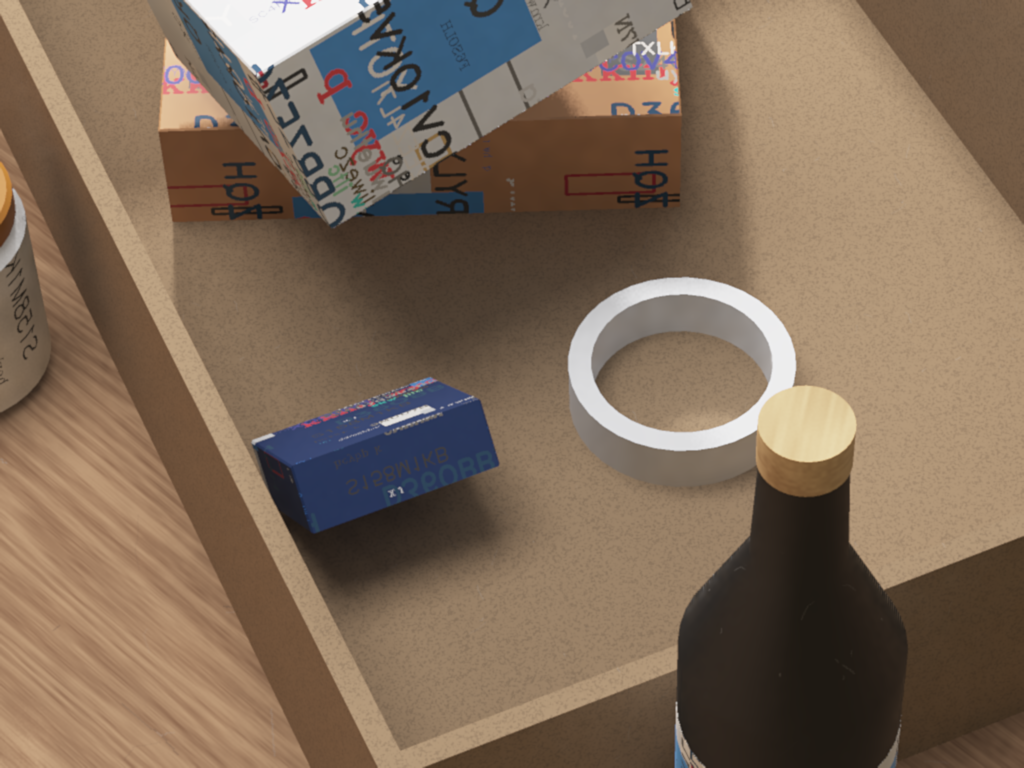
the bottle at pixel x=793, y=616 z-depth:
1.05 m
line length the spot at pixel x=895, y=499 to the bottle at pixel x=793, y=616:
0.32 m
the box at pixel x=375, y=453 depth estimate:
1.31 m
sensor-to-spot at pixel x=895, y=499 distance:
1.37 m
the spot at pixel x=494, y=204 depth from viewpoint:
1.47 m
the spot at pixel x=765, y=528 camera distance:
1.04 m
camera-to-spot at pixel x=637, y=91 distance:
1.44 m
